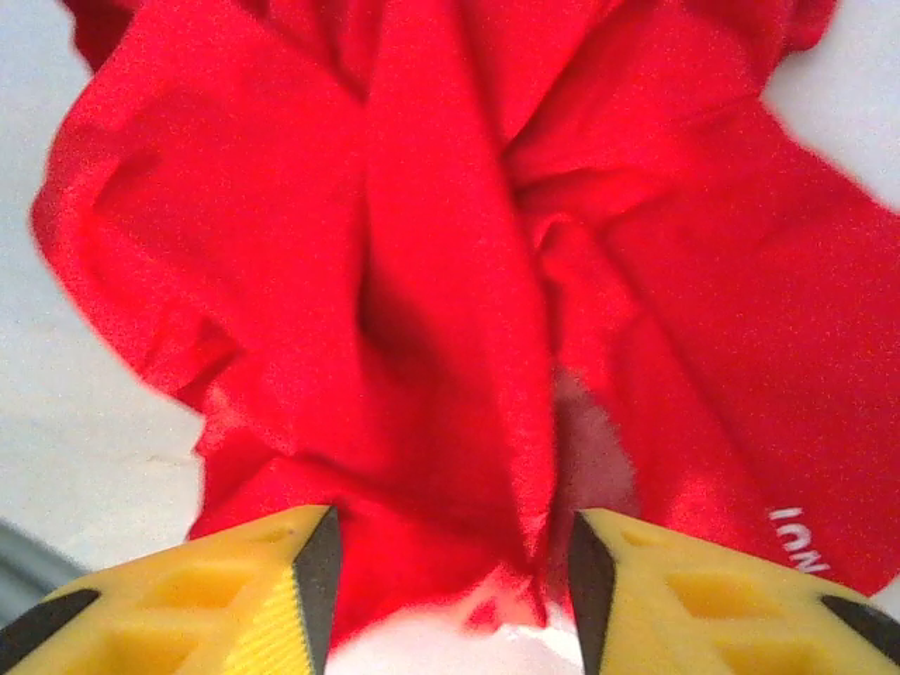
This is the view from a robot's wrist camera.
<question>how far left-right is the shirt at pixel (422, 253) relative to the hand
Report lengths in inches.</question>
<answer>0.4 inches left</answer>
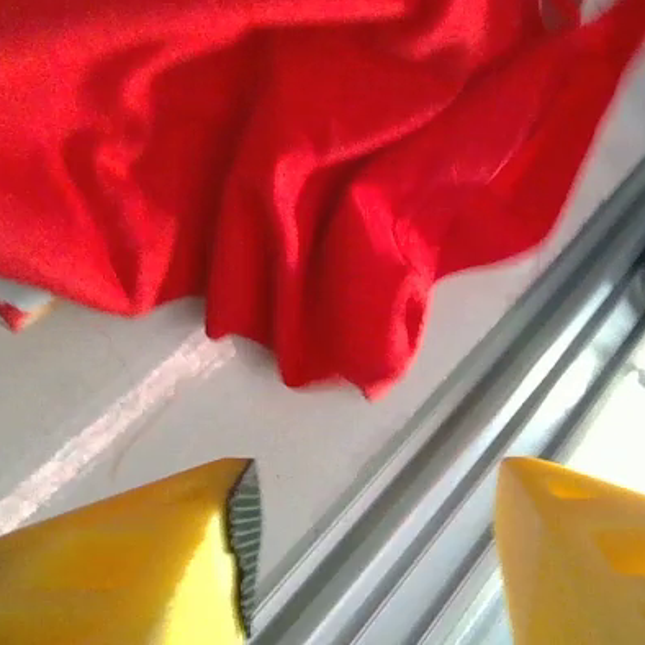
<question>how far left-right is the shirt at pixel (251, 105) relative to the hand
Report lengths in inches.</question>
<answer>1.4 inches left</answer>
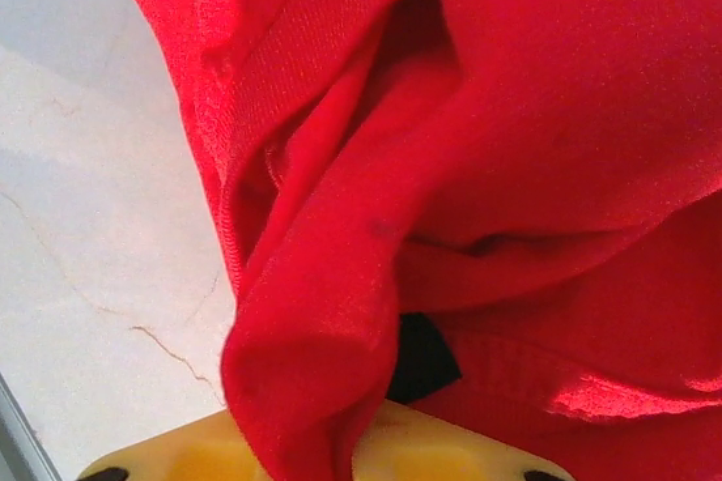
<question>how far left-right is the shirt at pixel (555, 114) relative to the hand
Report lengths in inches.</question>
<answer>1.5 inches right</answer>
